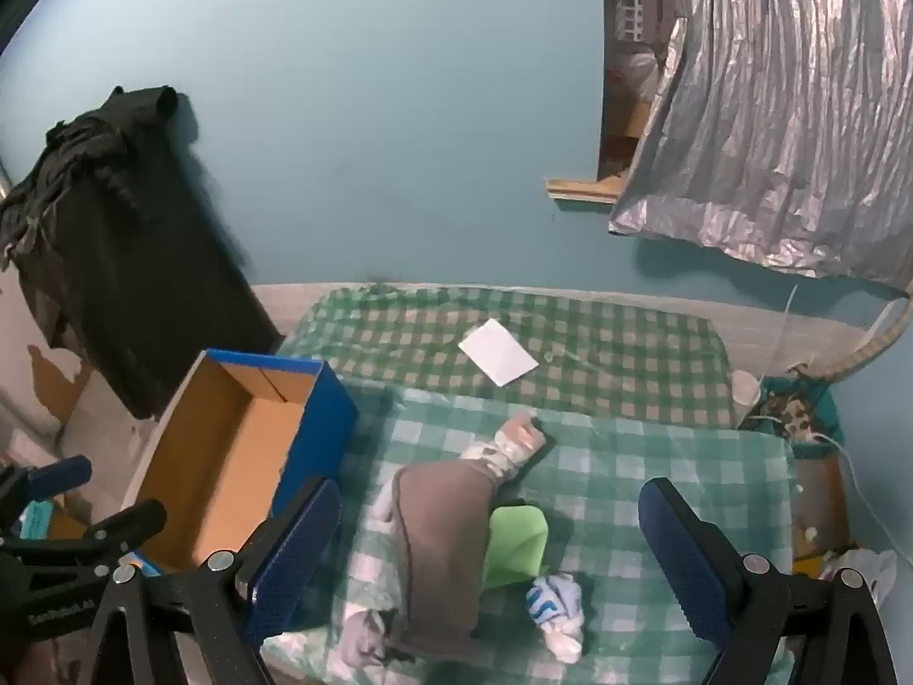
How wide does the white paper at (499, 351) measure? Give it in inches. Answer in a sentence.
The white paper at (499, 351) is roughly 4.6 in across.
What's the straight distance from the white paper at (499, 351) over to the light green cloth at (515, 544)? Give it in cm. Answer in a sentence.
The distance from the white paper at (499, 351) to the light green cloth at (515, 544) is 65.1 cm.
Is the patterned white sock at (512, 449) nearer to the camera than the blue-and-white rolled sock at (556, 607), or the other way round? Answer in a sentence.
In this photo, of the blue-and-white rolled sock at (556, 607) and the patterned white sock at (512, 449), the one closer to the camera is the blue-and-white rolled sock.
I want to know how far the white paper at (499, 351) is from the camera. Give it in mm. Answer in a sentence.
The range from the camera to the white paper at (499, 351) is 952 mm.
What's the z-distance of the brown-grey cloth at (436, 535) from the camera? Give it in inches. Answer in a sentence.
Looking through the camera, the brown-grey cloth at (436, 535) is about 13.9 in away.
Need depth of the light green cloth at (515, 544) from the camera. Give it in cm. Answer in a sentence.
The light green cloth at (515, 544) is at a depth of 33.7 cm.
